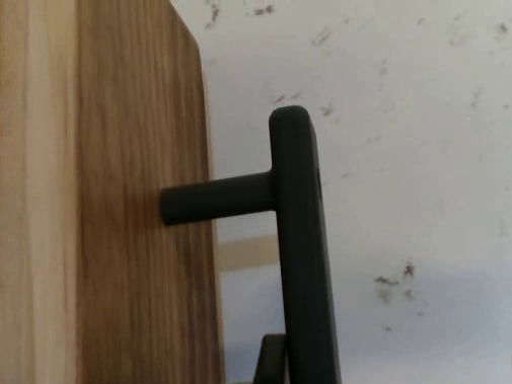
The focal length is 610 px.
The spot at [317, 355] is 8.4 centimeters above the tabletop.
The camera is 25.4 centimeters above the tabletop.
